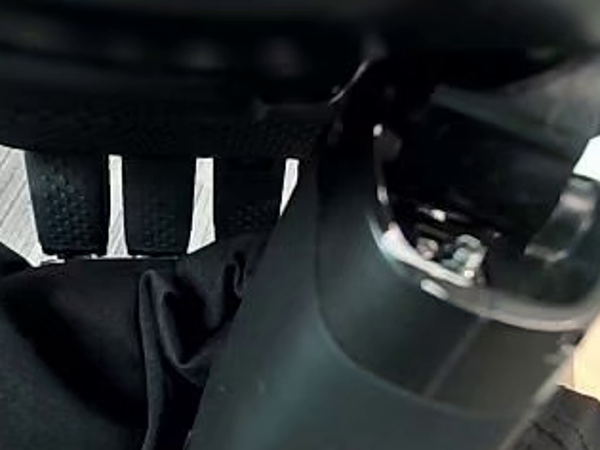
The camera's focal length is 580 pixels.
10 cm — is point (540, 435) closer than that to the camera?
No.
